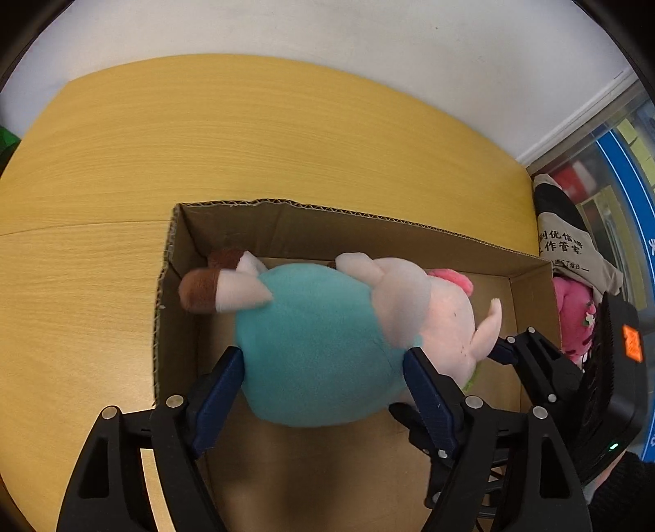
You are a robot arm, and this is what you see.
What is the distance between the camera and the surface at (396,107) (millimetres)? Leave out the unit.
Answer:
376
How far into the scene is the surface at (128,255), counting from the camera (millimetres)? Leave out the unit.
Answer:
168
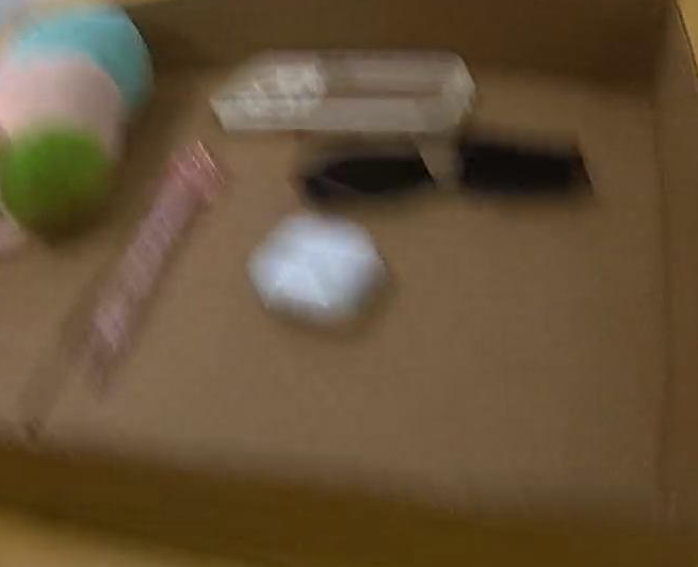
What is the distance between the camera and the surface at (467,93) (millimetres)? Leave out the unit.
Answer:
409
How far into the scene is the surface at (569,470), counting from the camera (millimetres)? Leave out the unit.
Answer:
219
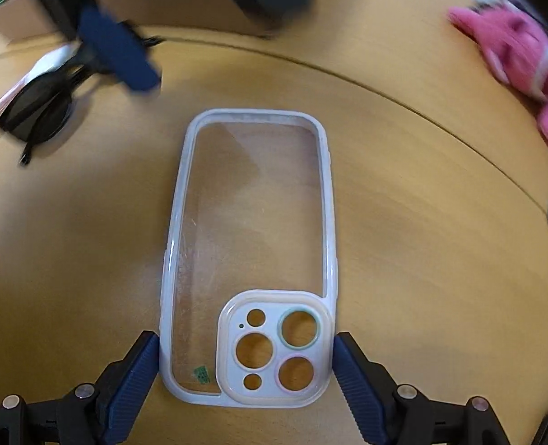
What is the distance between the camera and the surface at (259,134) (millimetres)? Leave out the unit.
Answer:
157
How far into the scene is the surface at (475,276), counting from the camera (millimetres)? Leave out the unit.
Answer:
136
